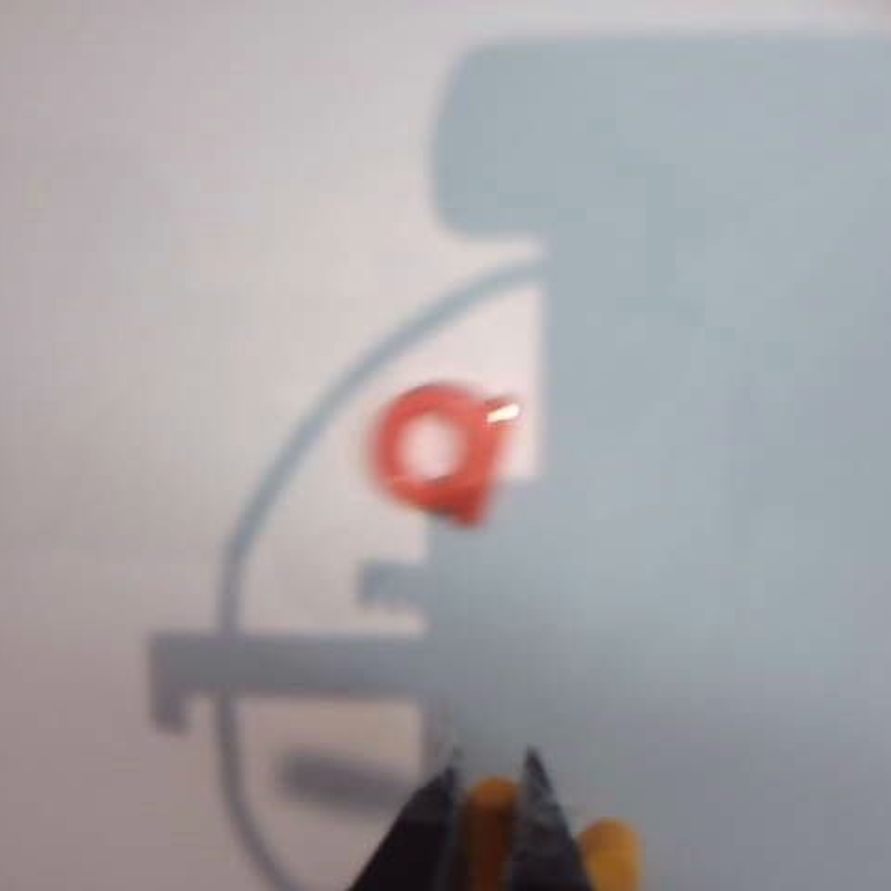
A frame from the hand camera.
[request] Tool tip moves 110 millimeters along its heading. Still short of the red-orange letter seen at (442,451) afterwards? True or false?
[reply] False
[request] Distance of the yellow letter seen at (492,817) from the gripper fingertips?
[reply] Roughly 0.7 centimeters
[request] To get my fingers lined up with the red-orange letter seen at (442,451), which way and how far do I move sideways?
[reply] 1.3 centimeters to the left
